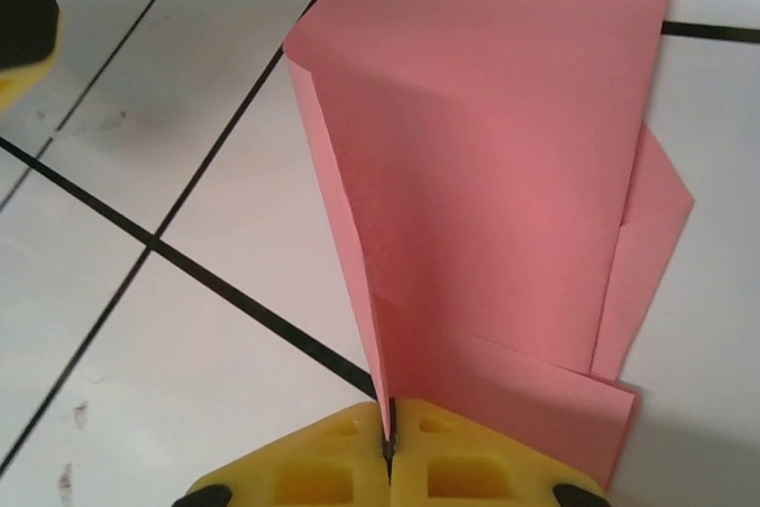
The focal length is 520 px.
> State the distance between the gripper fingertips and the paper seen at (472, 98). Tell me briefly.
7.8 centimetres.
